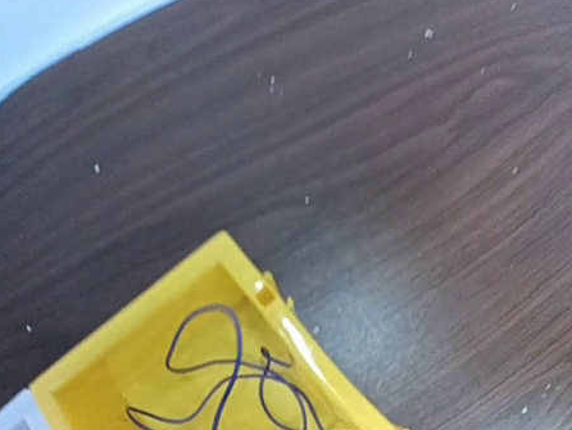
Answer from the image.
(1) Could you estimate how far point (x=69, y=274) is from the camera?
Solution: 26.8 cm.
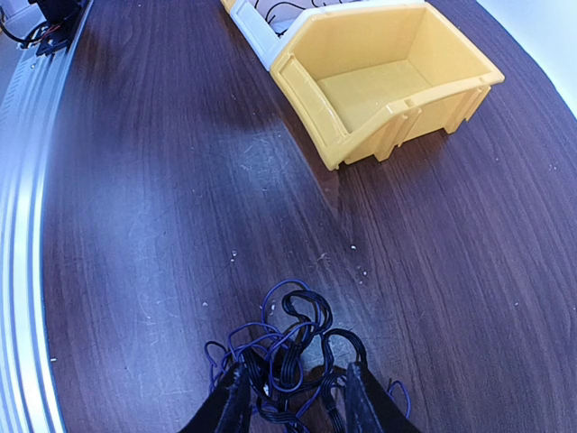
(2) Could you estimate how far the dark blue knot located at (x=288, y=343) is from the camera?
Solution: 19.4 cm.
